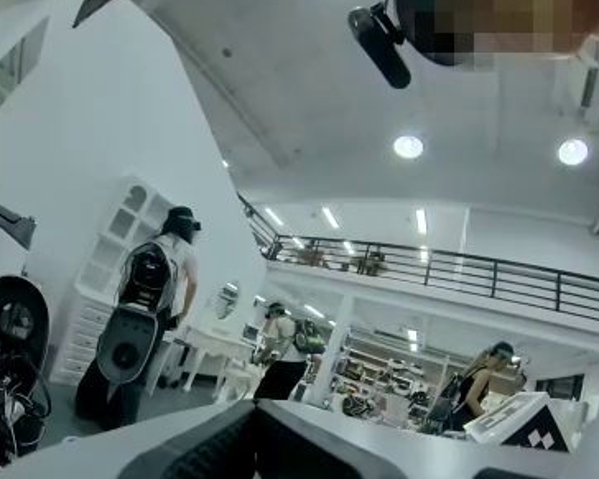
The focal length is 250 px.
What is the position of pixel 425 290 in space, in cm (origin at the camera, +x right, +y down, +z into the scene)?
(230.1, 85.9, 432.2)

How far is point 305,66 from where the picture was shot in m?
4.633

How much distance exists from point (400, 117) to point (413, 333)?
4743 millimetres

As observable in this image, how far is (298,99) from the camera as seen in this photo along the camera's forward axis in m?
5.275

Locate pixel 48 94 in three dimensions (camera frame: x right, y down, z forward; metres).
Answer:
(-2.043, -1.387, 1.360)

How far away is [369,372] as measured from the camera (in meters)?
4.473

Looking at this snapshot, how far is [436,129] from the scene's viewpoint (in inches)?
186.96

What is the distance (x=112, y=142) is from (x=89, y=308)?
5.132 feet

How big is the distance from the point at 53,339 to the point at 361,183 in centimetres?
659.5

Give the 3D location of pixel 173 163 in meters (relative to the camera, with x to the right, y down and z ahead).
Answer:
(-1.338, -0.872, 2.477)

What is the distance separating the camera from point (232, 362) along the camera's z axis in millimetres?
3036

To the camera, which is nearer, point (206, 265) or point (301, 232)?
point (206, 265)

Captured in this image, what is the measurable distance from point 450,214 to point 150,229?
6.395 metres

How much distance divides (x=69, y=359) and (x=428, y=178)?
6817mm

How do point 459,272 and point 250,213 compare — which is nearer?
point 459,272

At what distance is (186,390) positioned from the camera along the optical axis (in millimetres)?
2324

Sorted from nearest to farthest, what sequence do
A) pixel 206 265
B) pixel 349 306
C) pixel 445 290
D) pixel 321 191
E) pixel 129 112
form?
pixel 129 112, pixel 206 265, pixel 445 290, pixel 349 306, pixel 321 191

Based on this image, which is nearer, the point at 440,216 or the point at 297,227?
the point at 440,216

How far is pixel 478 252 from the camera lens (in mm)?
5470

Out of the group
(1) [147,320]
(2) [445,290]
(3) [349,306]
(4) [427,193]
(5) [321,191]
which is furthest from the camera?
(5) [321,191]

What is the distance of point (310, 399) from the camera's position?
4.153 meters

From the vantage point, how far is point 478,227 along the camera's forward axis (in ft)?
17.554

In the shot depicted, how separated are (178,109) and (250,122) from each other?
384.7 centimetres
